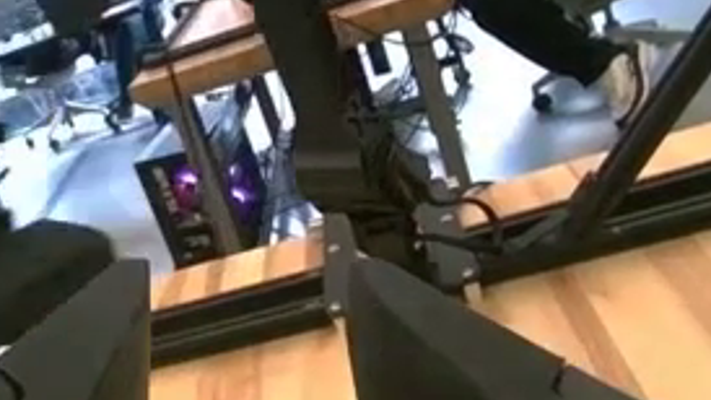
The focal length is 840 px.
Input: Need the closer of the surface at (385, 385) and the surface at (374, 136) to the camera.
Output: surface at (385, 385)
Input: Need the closer of the surface at (141, 229) and the surface at (89, 102) to the camera.
Output: surface at (141, 229)
Input: Need the closer of the surface at (639, 248) and the surface at (579, 138) to the camera.
Output: surface at (639, 248)
Input: At what distance from the camera does the surface at (315, 263) appear? Measure in inches. Digits only.
Output: 30.7
Input: how far the surface at (89, 102) from the surface at (141, 229)
Measure in inches. Digits only.
Output: 57.7
